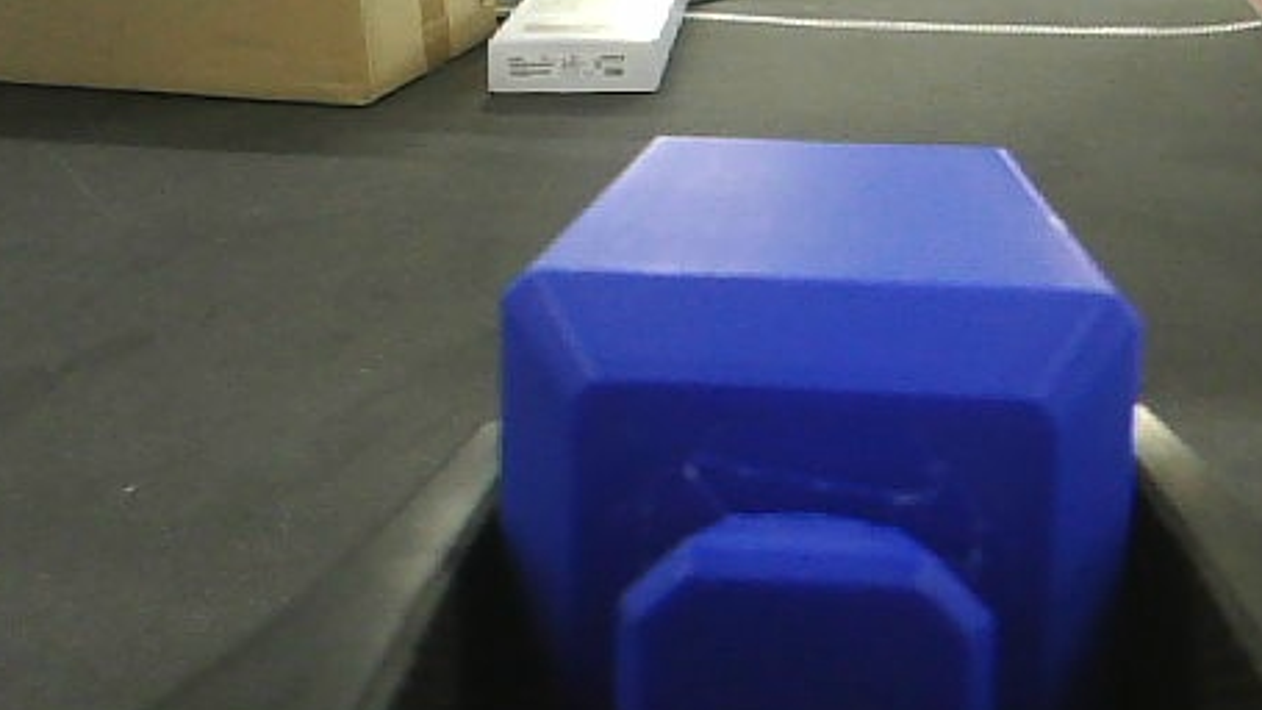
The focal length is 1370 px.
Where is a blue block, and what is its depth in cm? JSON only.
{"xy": [819, 356], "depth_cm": 9.0}
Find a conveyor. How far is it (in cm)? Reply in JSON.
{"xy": [251, 273], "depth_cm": 79.2}
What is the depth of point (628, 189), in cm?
12.3
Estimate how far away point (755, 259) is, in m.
0.10
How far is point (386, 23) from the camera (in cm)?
110.8
